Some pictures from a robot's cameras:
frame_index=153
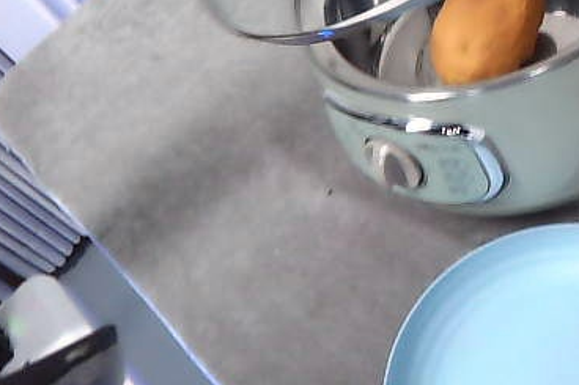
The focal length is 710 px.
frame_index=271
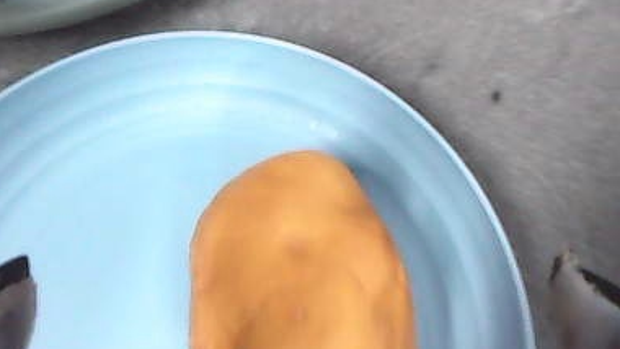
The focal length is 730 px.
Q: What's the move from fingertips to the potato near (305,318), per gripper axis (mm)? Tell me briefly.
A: 3 mm right, 32 mm down and 32 mm forward to reach the potato near (305,318).
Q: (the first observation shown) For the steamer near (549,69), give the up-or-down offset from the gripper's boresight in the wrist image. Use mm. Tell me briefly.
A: I'd say 10 mm up.
